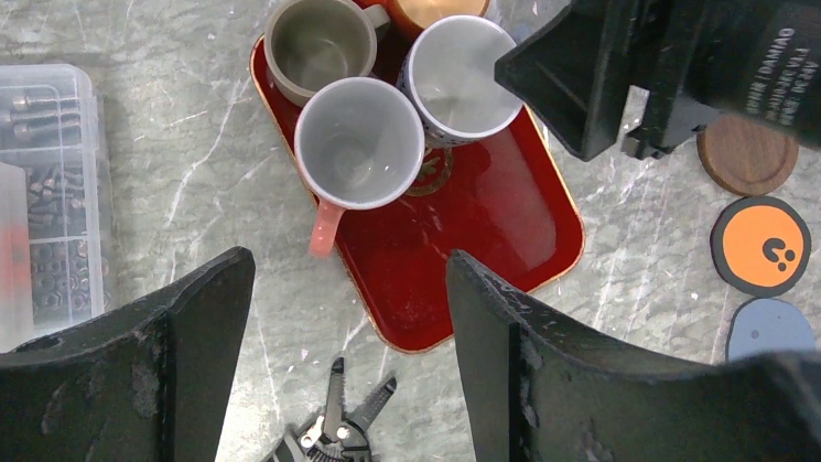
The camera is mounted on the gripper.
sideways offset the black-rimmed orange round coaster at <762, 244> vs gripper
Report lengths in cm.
32.7 centimeters to the right, approximately.
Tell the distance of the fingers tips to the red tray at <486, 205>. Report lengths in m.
0.222 meters.
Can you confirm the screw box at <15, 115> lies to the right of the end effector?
No.
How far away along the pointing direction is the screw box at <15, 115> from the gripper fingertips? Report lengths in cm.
About 12.4 centimeters.
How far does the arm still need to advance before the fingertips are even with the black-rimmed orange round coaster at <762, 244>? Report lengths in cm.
Still 13.7 centimeters.
